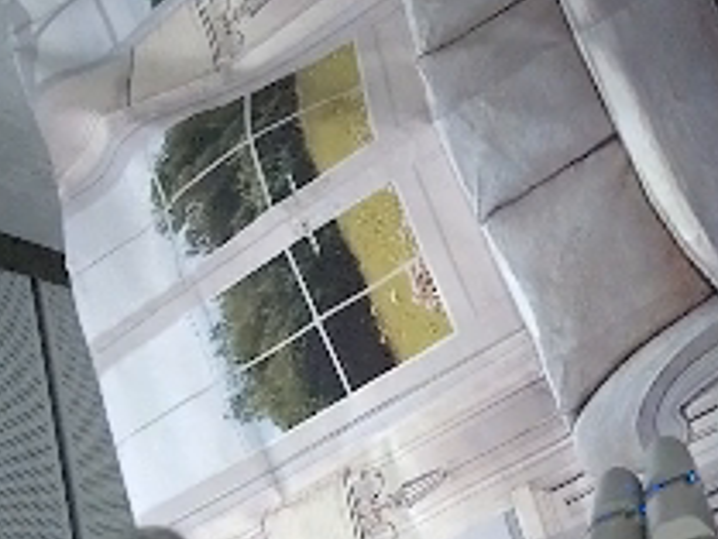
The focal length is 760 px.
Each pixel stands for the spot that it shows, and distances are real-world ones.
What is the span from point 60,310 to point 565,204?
4.758ft

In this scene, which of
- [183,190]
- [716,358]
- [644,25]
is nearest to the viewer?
[716,358]

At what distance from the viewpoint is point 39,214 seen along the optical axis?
184.0 centimetres

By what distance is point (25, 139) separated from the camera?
1651 mm

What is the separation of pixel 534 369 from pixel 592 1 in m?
0.311

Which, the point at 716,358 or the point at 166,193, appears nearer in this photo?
the point at 716,358

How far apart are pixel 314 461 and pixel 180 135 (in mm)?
363

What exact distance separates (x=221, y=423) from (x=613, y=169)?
45.7 centimetres

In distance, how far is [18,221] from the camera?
184.2 cm

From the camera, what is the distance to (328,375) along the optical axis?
30.82 inches

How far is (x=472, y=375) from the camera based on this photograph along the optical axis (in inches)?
27.75

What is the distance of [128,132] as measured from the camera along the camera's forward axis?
38.87 inches

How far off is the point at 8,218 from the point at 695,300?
5.086 ft

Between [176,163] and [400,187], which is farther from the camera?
[176,163]

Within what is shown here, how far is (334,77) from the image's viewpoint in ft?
2.833

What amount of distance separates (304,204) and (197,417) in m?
0.231

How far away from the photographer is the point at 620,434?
0.604 metres

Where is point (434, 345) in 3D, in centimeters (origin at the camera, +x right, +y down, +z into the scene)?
(7.4, 6.6, 72.8)

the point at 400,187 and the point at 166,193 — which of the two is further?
the point at 166,193

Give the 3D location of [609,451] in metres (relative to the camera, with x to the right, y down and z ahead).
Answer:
(0.209, 0.138, 0.603)

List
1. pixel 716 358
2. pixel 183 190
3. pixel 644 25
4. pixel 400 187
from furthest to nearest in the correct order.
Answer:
pixel 183 190, pixel 400 187, pixel 644 25, pixel 716 358

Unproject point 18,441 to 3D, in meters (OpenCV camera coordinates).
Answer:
(-0.619, 0.317, 1.647)

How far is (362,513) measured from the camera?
0.730 meters
